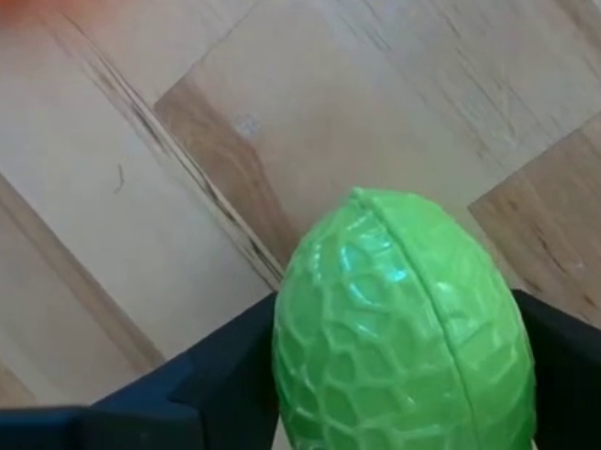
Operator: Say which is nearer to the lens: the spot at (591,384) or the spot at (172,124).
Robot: spot at (591,384)
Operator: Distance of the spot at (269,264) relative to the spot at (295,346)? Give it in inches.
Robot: 1.5
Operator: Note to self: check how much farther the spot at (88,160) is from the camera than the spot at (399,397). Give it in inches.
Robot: 2.0
